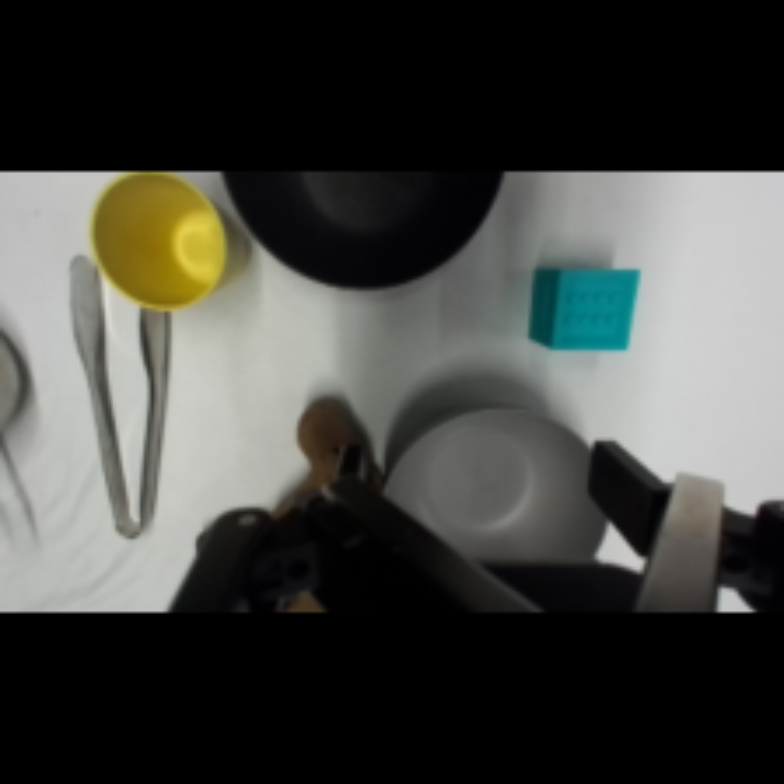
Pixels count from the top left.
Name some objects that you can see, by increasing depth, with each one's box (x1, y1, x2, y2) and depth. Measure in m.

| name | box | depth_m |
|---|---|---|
| teal block | [528, 270, 640, 350] | 0.290 |
| yellow cup | [91, 172, 248, 312] | 0.307 |
| black pan | [224, 172, 504, 290] | 0.317 |
| metal tongs | [70, 256, 172, 539] | 0.330 |

